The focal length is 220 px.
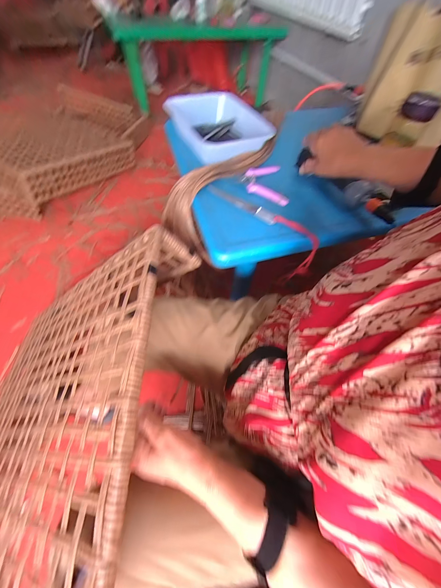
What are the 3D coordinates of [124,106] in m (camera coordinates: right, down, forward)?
(-0.728, -1.420, 1.688)

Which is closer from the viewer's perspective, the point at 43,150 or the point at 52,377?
the point at 52,377

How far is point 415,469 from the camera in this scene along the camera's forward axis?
13.4 cm

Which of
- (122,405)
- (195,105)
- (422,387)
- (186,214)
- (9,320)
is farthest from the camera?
(9,320)

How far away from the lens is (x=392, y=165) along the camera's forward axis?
37.0 cm

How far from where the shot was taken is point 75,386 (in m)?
0.359

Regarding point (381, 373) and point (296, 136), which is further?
point (296, 136)

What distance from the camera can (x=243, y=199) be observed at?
1.692ft

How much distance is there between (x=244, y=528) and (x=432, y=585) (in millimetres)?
168

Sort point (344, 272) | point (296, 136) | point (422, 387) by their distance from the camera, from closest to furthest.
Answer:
point (422, 387) < point (344, 272) < point (296, 136)

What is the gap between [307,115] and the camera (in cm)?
88.7

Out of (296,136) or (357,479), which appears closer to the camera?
(357,479)

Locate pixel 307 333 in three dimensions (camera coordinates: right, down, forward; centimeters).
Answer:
(10.1, 4.6, 26.0)

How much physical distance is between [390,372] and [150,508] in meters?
0.295

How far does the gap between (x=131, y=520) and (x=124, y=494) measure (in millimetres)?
46

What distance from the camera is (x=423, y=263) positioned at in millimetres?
164

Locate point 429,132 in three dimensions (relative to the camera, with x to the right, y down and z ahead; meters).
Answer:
(0.624, -0.480, 0.662)

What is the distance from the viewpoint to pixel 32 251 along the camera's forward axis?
101.5 centimetres

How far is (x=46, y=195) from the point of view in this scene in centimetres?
100.3

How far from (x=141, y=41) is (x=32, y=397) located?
2.731 meters

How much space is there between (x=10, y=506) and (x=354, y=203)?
827 mm

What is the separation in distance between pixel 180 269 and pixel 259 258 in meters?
0.192

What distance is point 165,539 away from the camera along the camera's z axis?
0.248 meters
